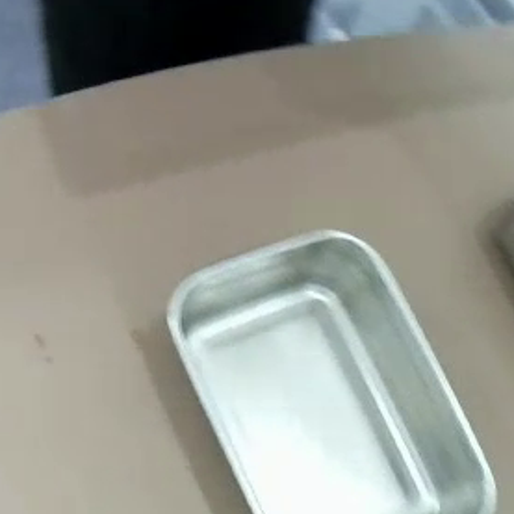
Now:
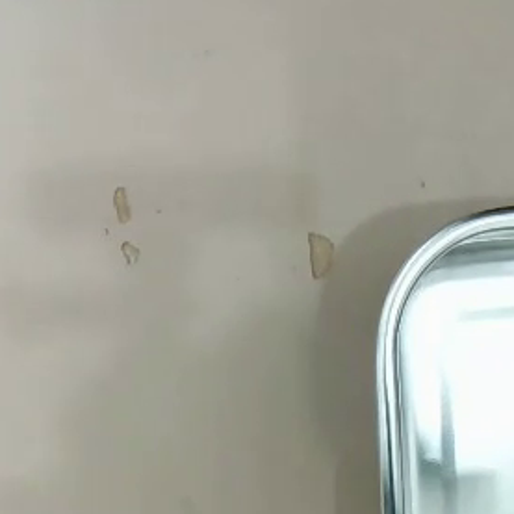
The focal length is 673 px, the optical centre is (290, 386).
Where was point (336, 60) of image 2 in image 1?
[291, 255]
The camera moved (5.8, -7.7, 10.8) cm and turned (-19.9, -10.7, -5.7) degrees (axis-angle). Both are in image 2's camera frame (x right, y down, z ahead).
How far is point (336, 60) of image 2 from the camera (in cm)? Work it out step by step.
Same point in image 1: (291, 255)
Lens distortion: too large to triangulate
Depth ≈ 17.6 cm
